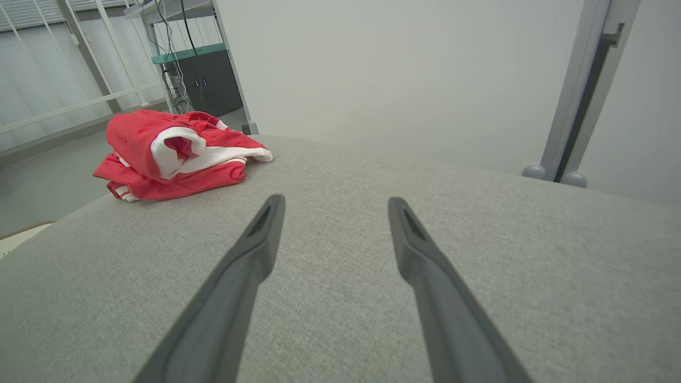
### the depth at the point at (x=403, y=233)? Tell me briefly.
About 0.085 m.

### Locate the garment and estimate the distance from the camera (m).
(x=169, y=153), 0.289 m

